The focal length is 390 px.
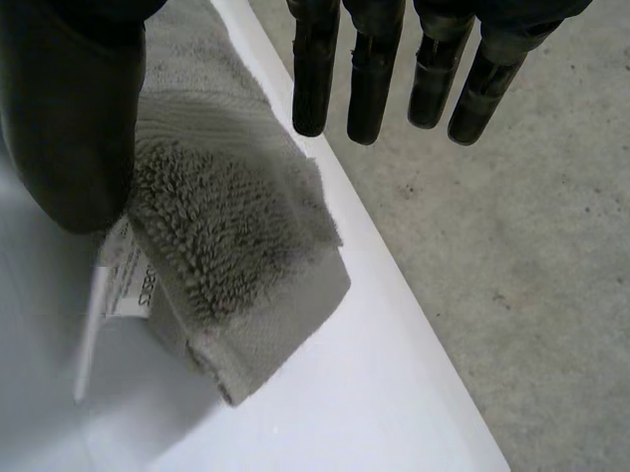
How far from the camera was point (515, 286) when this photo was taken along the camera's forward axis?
0.560m

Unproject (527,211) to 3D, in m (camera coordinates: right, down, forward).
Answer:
(0.299, -0.034, 0.552)

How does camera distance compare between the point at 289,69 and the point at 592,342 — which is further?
the point at 289,69

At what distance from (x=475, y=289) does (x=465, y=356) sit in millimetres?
103

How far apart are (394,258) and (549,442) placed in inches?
13.01

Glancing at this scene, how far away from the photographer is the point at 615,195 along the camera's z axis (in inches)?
20.22

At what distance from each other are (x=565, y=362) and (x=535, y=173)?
0.263 m

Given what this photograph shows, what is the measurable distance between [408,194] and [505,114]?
17.7cm

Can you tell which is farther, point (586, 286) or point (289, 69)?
point (289, 69)

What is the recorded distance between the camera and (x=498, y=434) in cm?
56.9

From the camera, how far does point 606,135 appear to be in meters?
0.516

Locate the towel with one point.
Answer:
(224, 246)

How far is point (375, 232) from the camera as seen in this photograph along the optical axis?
610 millimetres

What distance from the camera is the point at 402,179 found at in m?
0.618

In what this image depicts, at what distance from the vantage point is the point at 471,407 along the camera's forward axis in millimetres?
555

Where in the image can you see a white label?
(119, 280)

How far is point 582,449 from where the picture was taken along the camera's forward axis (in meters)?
0.532

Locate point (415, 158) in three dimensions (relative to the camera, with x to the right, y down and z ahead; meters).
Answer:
(0.155, -0.120, 0.610)
